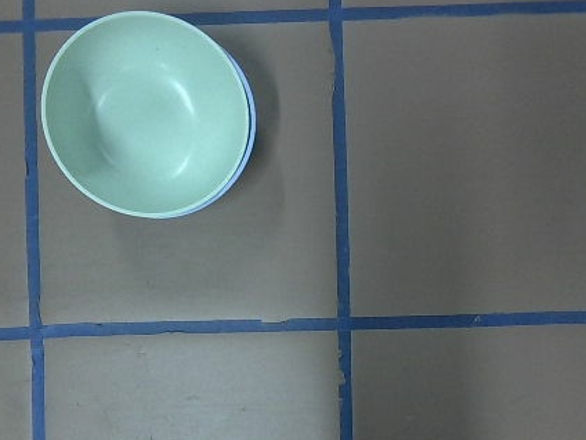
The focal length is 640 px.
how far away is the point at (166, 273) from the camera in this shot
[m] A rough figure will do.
0.50
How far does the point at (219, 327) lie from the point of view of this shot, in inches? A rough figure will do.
19
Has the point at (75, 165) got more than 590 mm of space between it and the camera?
No.
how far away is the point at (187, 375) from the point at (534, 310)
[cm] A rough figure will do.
27
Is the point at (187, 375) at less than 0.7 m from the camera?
Yes.
